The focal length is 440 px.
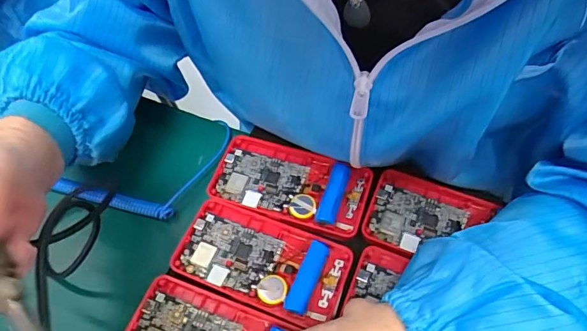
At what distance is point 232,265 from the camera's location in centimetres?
31.5

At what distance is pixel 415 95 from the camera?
0.258m

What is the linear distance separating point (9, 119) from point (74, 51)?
7.8 centimetres

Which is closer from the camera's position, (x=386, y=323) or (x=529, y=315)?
(x=529, y=315)

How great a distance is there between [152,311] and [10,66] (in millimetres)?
203

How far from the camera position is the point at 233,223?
0.333 metres

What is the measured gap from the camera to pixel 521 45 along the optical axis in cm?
20.7

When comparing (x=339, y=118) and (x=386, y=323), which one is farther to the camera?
(x=339, y=118)

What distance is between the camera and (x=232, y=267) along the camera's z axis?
31.4 cm

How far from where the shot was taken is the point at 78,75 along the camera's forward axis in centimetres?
31.6

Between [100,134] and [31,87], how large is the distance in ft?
0.175

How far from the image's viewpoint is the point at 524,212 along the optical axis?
0.260 meters

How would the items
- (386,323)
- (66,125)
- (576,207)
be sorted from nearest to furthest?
(386,323), (576,207), (66,125)

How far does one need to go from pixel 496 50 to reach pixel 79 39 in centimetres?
30.7

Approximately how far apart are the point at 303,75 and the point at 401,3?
7.4 cm

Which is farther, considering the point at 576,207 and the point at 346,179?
the point at 346,179

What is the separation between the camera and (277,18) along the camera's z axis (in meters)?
0.271

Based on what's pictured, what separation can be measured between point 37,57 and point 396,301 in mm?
294

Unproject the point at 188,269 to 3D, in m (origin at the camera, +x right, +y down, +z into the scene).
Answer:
(-0.075, 0.074, 0.314)

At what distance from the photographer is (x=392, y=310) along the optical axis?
0.231m

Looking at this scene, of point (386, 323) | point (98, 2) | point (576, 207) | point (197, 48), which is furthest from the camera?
point (197, 48)

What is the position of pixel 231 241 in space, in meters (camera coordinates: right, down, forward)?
(-0.045, 0.056, 0.325)

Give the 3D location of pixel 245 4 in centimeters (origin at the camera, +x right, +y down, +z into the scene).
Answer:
(-3.0, -9.9, 27.3)
